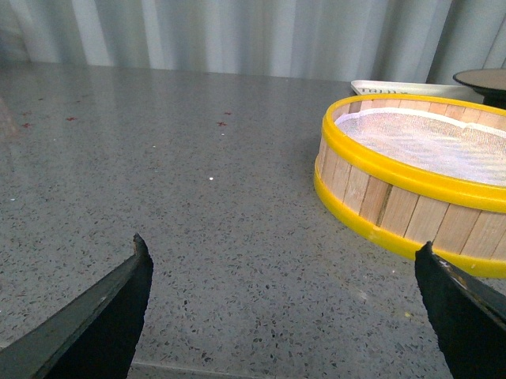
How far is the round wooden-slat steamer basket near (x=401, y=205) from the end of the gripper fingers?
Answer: Approximately 15.0cm
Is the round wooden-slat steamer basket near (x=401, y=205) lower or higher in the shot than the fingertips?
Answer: Higher
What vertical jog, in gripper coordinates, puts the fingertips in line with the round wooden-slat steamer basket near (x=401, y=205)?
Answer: Down: 4.7cm
